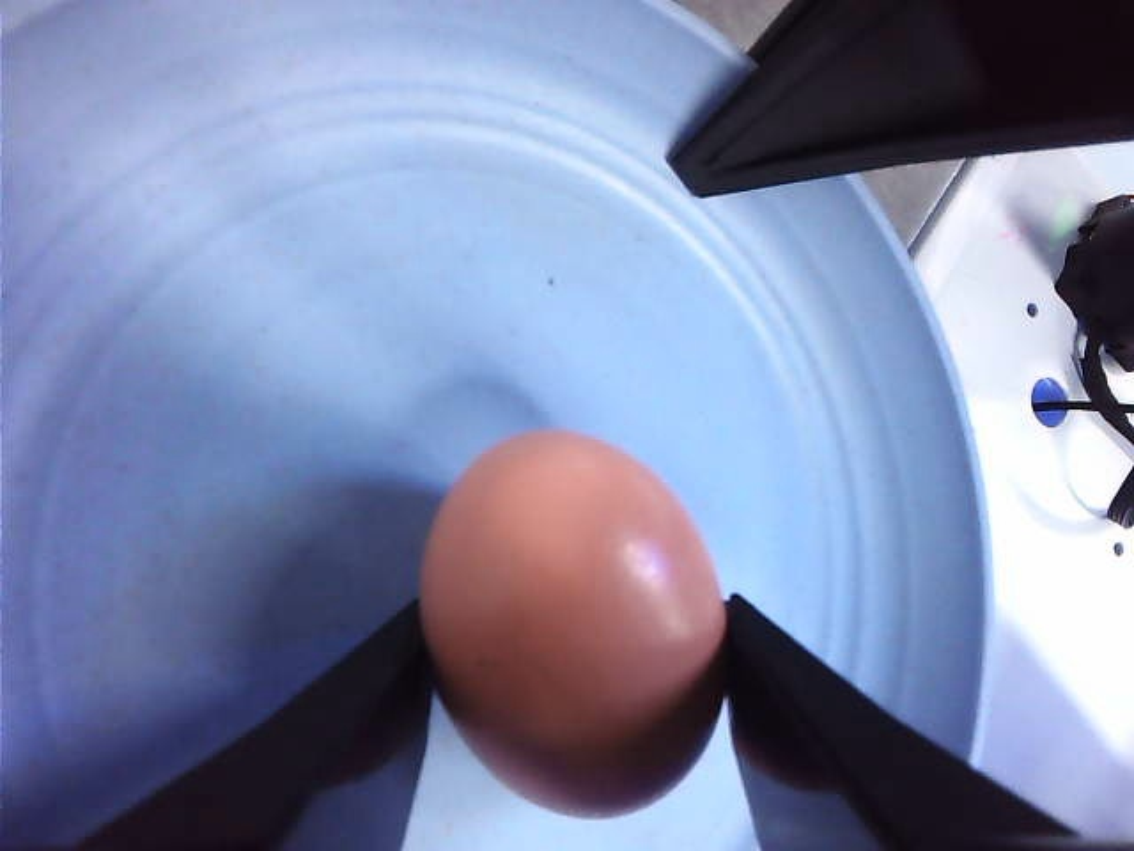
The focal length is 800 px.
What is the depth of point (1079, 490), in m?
0.33
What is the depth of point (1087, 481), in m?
0.33
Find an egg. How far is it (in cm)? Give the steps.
Pixel: (574, 623)
Edges: (523, 434), (626, 810)
Size in the image = sqrt((626 - 523)^2 + (810 - 434)^2) = 390 px
Actual size ≈ 7.3 cm
Distance from the camera = focal length * actual size / size in the image = 800 * 7.3 / 390 = 15.0 cm
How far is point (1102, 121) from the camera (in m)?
0.11
